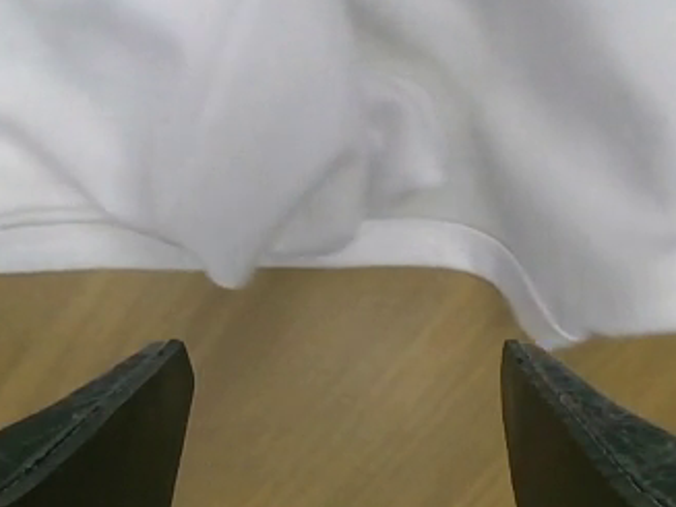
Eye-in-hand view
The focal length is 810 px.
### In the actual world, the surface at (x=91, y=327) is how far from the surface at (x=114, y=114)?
Measured in 3D, the distance from the surface at (x=91, y=327) to the surface at (x=114, y=114) is 0.063 m.

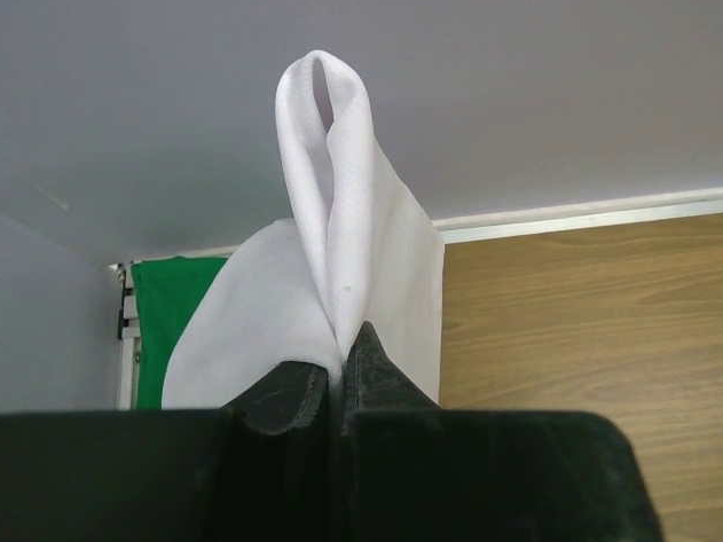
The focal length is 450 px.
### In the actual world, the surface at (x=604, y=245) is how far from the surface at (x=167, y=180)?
Measured in 3D, the distance from the surface at (x=604, y=245) to the surface at (x=167, y=180) is 0.349 m.

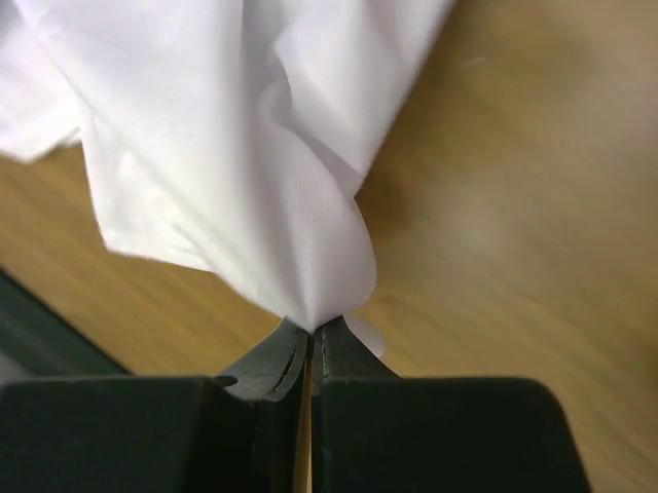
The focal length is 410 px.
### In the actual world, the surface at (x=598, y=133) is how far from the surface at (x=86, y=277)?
Measured in 3D, the distance from the surface at (x=598, y=133) to the surface at (x=86, y=277) is 0.361 m.

